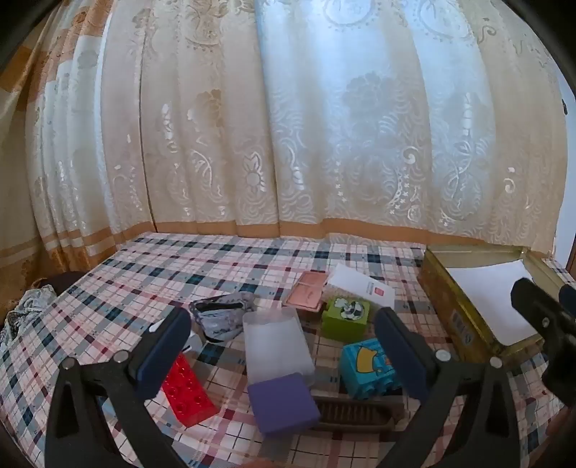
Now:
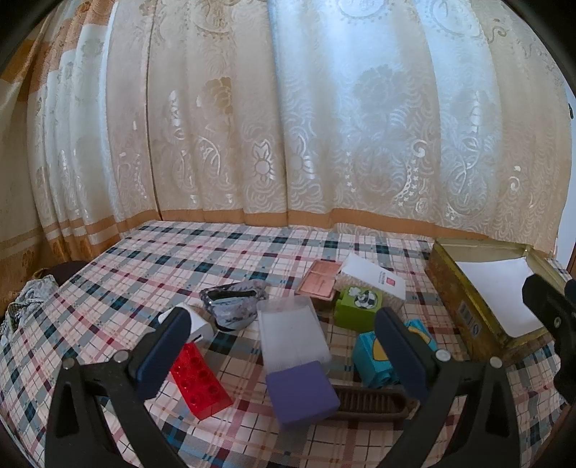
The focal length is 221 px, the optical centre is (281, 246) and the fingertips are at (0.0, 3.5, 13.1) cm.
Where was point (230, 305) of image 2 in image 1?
[217, 317]
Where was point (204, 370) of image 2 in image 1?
[192, 379]
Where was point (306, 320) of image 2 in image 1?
[291, 332]
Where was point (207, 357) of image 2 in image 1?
[195, 367]
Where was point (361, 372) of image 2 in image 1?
[347, 384]
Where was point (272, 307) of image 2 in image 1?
[259, 319]
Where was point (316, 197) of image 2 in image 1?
[307, 208]
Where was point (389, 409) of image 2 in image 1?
[374, 420]
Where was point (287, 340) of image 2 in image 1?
[271, 351]
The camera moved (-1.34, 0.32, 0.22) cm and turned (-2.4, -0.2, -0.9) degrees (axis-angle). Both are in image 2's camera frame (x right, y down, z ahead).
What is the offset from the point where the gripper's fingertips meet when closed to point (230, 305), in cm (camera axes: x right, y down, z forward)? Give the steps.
Same point in image 1: (217, 317)
Lens distortion: too large to triangulate
Depth ≈ 19.6 cm
Right of the camera ≈ -4.8 cm
Down from the camera ≈ 5.5 cm
From the fingertips = (right, down, depth) − fingertips = (-4.8, 5.5, 19.6) − (0.0, 3.5, 13.1) = (-4.8, 2.0, 6.5) cm
Between the fingers? no
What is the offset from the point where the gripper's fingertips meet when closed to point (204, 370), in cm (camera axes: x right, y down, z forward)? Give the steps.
Same point in image 1: (192, 379)
Lens distortion: too large to triangulate
Depth ≈ 14.1 cm
Right of the camera ≈ -5.8 cm
Down from the camera ≈ 9.4 cm
From the fingertips = (right, down, depth) − fingertips = (-5.8, 9.4, 14.1) − (0.0, 3.5, 13.1) = (-5.8, 5.9, 1.0) cm
Between the fingers? no
